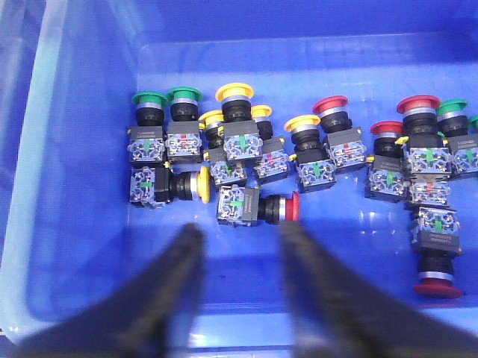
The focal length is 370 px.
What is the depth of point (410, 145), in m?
0.335
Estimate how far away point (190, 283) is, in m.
0.102
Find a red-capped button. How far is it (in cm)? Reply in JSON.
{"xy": [336, 101], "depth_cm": 37.9}
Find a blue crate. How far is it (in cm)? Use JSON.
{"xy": [78, 242], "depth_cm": 26.3}
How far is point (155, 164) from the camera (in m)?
0.361
